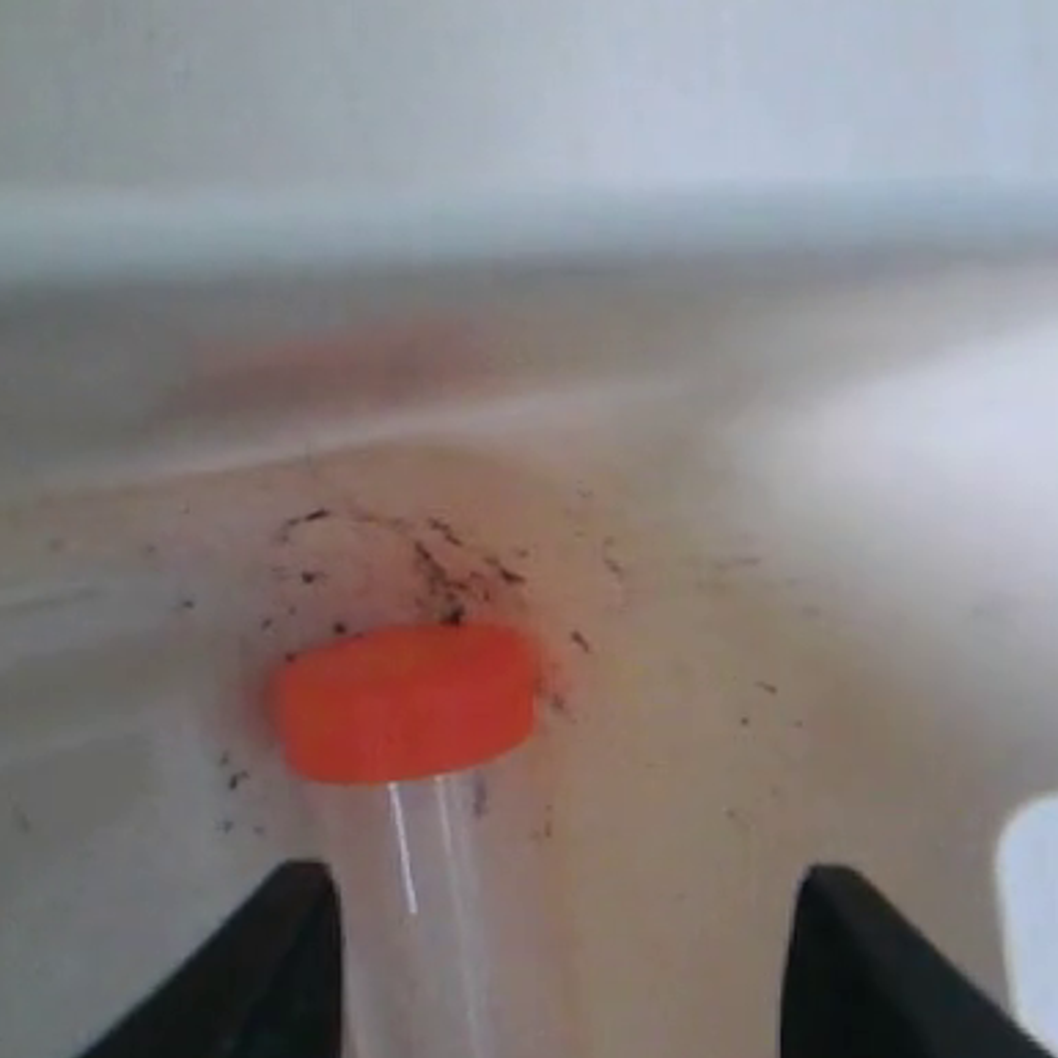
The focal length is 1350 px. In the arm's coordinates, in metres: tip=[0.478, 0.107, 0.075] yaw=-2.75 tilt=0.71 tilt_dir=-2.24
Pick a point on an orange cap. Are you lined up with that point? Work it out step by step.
Orange cap: pixel (402, 702)
Going straight down, the gripper lands at: (228, 821)
Gap right in the image: about 0.014 m
Gap up in the image: about 0.017 m
Image right, in the arm's axes = (cos(yaw), sin(yaw)) = (cos(-2.75), sin(-2.75)) = (-0.924, -0.382)
Image up, in the arm's axes = (-sin(yaw), cos(yaw)) = (0.382, -0.924)
Move = gap right * image right + gap up * image up = 0.014 * (-0.924, -0.382) + 0.017 * (0.382, -0.924) = (-0.006, -0.021) m
Target = tip + move = (0.478, 0.107) + (-0.006, -0.021) = (0.472, 0.086) m
Length of the move = sqrt((-0.006)^2 + (-0.021)^2) = 0.022 m
Lined up (within 0.02 m)? 0.022 >= 0.02, so no
